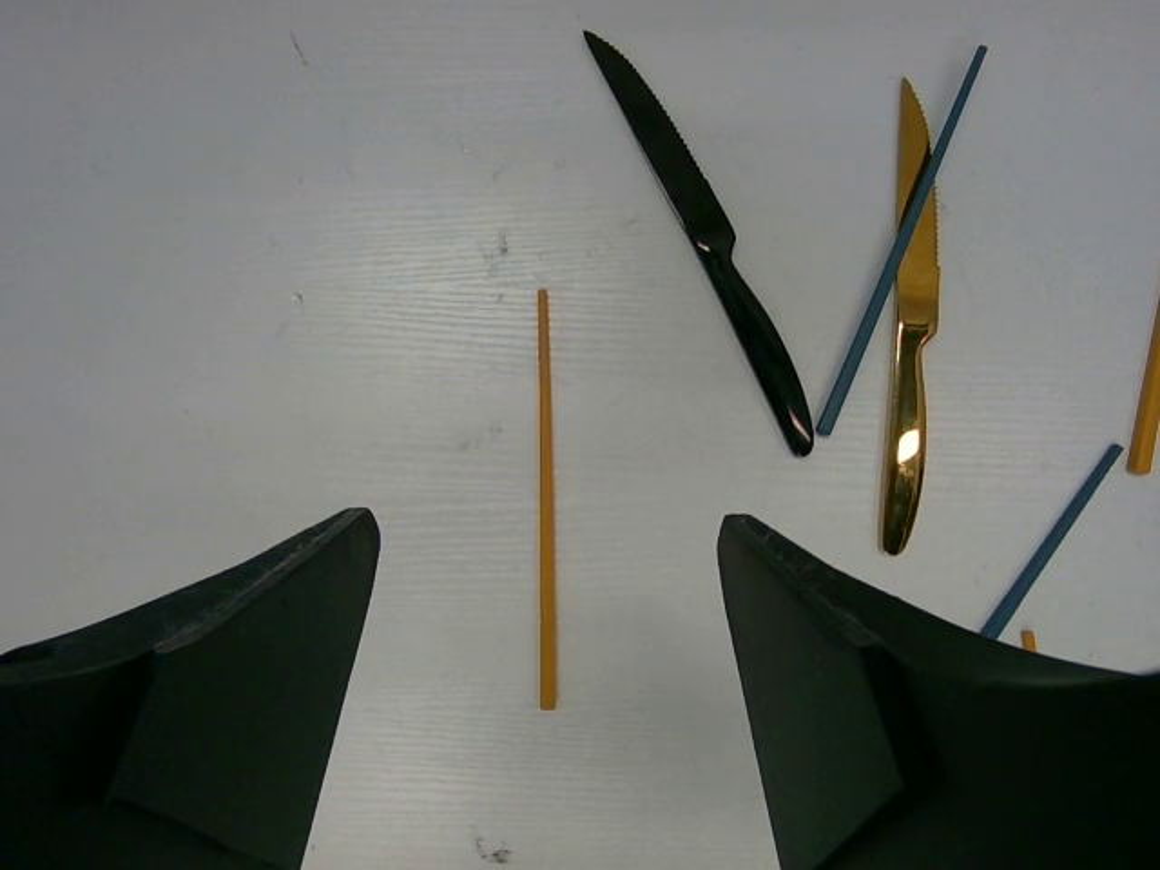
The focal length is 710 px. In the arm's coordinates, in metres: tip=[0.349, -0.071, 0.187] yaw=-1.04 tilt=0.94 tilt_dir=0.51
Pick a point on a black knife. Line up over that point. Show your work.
Black knife: pixel (698, 209)
Going straight down, the gripper lands at: (552, 507)
Gap right in the picture ≈ 0.065 m
Gap up in the picture ≈ 0.133 m
Picture right, in the arm's axes = (cos(yaw), sin(yaw)) = (cos(-1.04), sin(-1.04)) = (0.506, -0.862)
Picture up, in the arm's axes = (-sin(yaw), cos(yaw)) = (0.862, 0.506)
Move = gap right · picture right + gap up · picture up = 0.065 · (0.506, -0.862) + 0.133 · (0.862, 0.506) = (0.148, 0.011) m
New position = tip + move = (0.349, -0.071) + (0.148, 0.011) = (0.497, -0.060) m
Distance to move = √(0.148² + 0.011²) = 0.148 m
Lined up before moving (within 0.02 m)? 0.148 ≥ 0.02, so no
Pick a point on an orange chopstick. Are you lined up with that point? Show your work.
Orange chopstick: pixel (550, 689)
Going straight down, the gripper lands at: (552, 507)
Gap right in the picture ≈ -0.001 m
Gap up in the picture ≈ -0.082 m
Picture right, in the arm's axes = (cos(yaw), sin(yaw)) = (cos(-1.04), sin(-1.04)) = (0.506, -0.862)
Picture up, in the arm's axes = (-sin(yaw), cos(yaw)) = (0.862, 0.506)
Move = gap right · picture right + gap up · picture up = -0.001 · (0.506, -0.862) + (-0.082) · (0.862, 0.506) = (-0.071, -0.041) m
New position = tip + move = (0.349, -0.071) + (-0.071, -0.041) = (0.278, -0.112) m
Distance to move = √((-0.071)² + (-0.041)²) = 0.082 m
Lined up (within 0.02 m)? 0.082 ≥ 0.02, so no
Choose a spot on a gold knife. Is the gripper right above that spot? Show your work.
Gold knife: pixel (916, 290)
Going straight down, the gripper lands at: (552, 507)
Gap right in the picture ≈ 0.164 m
Gap up in the picture ≈ 0.097 m
Picture right, in the arm's axes = (cos(yaw), sin(yaw)) = (cos(-1.04), sin(-1.04)) = (0.506, -0.862)
Picture up, in the arm's axes = (-sin(yaw), cos(yaw)) = (0.862, 0.506)
Move = gap right · picture right + gap up · picture up = 0.164 · (0.506, -0.862) + 0.097 · (0.862, 0.506) = (0.167, -0.092) m
New position = tip + move = (0.349, -0.071) + (0.167, -0.092) = (0.516, -0.163) m
Distance to move = √(0.167² + (-0.092)²) = 0.191 m
Lined up (within 0.02 m)? 0.191 ≥ 0.02, so no
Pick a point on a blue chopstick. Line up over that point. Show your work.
Blue chopstick: pixel (872, 316)
Going straight down, the gripper lands at: (552, 507)
Gap right in the picture ≈ 0.144 m
Gap up in the picture ≈ 0.086 m
Picture right, in the arm's axes = (cos(yaw), sin(yaw)) = (cos(-1.04), sin(-1.04)) = (0.506, -0.862)
Picture up, in the arm's axes = (-sin(yaw), cos(yaw)) = (0.862, 0.506)
Move = gap right · picture right + gap up · picture up = 0.144 · (0.506, -0.862) + 0.086 · (0.862, 0.506) = (0.147, -0.081) m
New position = tip + move = (0.349, -0.071) + (0.147, -0.081) = (0.496, -0.152) m
Distance to move = √(0.147² + (-0.081)²) = 0.168 m
Lined up before moving (within 0.02 m)? 0.168 ≥ 0.02, so no
